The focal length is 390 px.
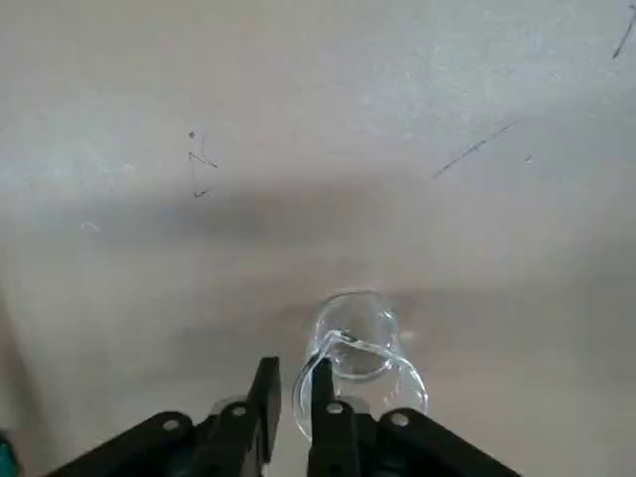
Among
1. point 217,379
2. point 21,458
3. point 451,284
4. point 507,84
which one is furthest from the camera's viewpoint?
point 21,458

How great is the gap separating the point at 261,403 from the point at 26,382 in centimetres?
18.3

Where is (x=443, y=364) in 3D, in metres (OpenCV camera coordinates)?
(0.064, 0.064, 0.198)

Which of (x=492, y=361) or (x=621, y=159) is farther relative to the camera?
(x=492, y=361)

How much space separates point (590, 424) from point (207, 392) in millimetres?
204

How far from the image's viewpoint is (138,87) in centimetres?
17.6

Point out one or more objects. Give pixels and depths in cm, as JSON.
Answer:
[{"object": "cup", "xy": [355, 343], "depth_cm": 19.8}]

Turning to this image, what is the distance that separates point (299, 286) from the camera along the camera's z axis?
193 millimetres

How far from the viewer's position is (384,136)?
0.174 metres

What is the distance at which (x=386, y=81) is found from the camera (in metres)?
0.169

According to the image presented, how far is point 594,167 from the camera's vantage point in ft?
0.561

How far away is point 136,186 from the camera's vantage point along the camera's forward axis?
18.7 centimetres

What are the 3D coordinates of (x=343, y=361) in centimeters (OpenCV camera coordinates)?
(1.3, 6.3, 20.1)

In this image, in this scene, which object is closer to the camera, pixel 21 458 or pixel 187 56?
pixel 187 56

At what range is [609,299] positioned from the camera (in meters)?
0.184

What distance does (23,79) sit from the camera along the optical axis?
7.03 inches

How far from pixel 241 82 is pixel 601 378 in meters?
0.228

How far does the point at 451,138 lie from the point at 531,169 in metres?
0.039
